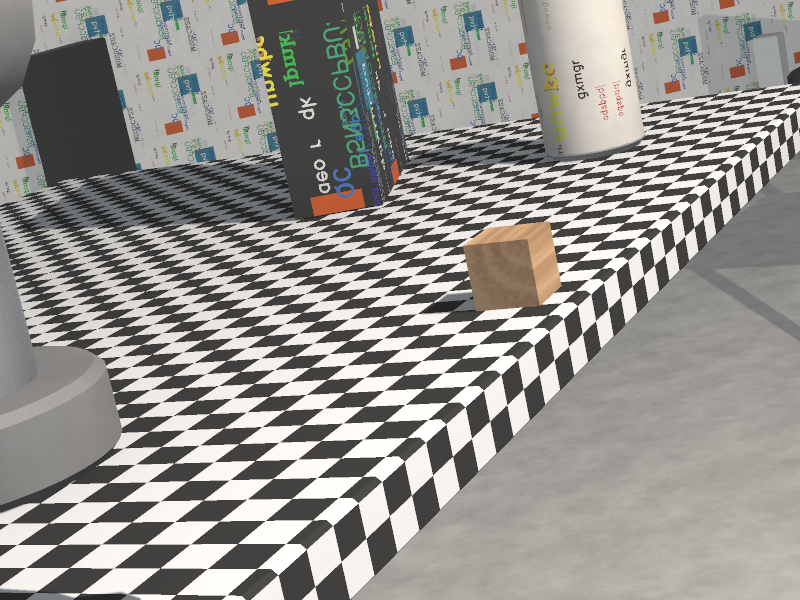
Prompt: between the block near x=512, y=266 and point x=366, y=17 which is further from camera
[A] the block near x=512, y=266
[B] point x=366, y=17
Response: [B]

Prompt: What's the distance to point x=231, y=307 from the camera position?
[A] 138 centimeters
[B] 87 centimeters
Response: [B]

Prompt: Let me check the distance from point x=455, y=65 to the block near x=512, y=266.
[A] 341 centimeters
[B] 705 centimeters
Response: [A]

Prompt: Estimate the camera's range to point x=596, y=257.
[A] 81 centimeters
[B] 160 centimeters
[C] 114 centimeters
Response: [A]

